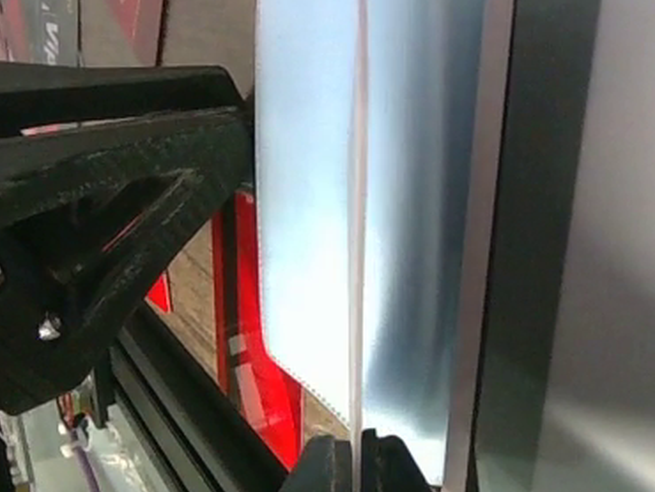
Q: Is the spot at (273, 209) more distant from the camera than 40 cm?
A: No
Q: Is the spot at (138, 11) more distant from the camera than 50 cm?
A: No
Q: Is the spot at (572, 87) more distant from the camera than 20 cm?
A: No
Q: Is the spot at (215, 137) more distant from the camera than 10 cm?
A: Yes
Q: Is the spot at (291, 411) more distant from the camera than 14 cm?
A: Yes
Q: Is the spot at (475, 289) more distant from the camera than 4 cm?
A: Yes
